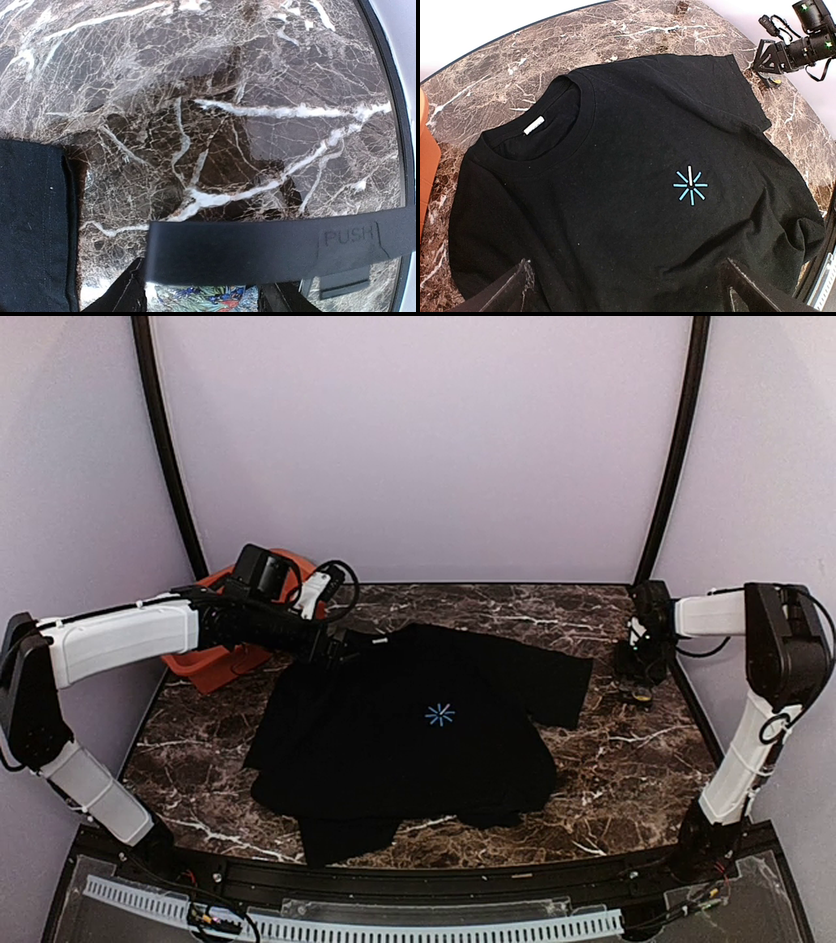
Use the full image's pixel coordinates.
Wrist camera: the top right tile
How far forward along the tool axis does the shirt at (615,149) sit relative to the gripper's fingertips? About 207 mm.
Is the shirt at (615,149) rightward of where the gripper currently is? No.
